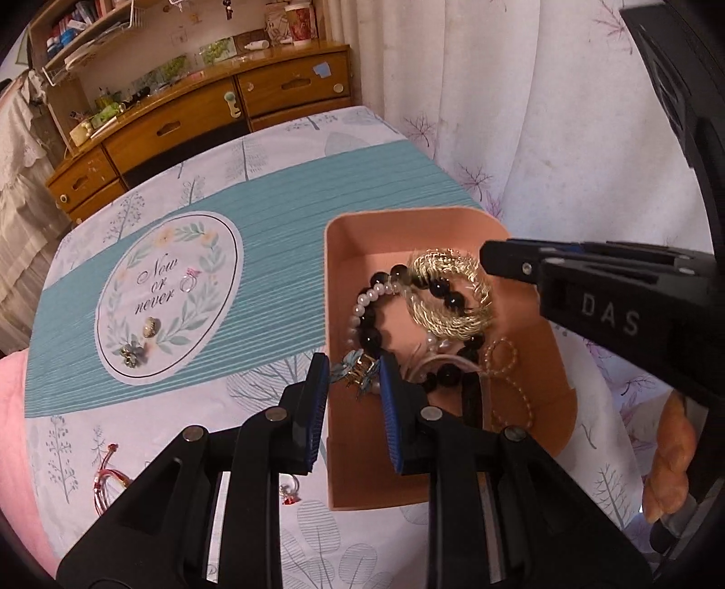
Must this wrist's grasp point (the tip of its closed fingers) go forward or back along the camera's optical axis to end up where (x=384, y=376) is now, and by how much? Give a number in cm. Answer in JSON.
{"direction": "back", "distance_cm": 2.7}

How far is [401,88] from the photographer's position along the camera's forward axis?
0.489 meters

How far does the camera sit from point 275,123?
744 mm

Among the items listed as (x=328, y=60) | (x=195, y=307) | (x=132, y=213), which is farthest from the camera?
(x=328, y=60)

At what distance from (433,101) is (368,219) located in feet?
1.448

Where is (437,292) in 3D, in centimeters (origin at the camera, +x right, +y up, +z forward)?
(5.7, -0.6, 18.8)

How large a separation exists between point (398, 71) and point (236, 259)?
51.9cm

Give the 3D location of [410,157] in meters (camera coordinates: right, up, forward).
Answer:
(0.067, 0.154, 0.309)

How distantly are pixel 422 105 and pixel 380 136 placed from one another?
271mm

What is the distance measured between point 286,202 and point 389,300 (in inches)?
6.09

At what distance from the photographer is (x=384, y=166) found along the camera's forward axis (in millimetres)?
300

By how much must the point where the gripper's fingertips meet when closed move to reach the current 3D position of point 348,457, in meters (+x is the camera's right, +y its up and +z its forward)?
(-0.004, -0.064, 0.006)

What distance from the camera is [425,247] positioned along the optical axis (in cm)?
22.0

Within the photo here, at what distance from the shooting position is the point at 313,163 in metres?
0.312

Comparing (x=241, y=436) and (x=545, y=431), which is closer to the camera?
(x=241, y=436)

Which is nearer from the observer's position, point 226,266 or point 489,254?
point 489,254

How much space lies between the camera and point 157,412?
0.522 ft

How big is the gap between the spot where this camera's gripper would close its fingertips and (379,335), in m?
0.047

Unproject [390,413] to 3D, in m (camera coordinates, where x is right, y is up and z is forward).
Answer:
(0.011, -0.042, 0.083)

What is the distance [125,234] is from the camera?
281 mm

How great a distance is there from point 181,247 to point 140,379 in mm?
143

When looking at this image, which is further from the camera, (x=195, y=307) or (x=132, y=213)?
(x=132, y=213)

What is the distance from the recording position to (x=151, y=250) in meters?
0.256

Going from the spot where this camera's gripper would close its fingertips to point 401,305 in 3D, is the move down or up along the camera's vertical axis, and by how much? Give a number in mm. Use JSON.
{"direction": "up", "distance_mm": 20}

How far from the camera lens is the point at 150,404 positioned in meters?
0.163

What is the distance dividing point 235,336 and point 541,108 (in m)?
0.375

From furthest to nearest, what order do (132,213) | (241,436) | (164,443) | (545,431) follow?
(132,213)
(164,443)
(545,431)
(241,436)
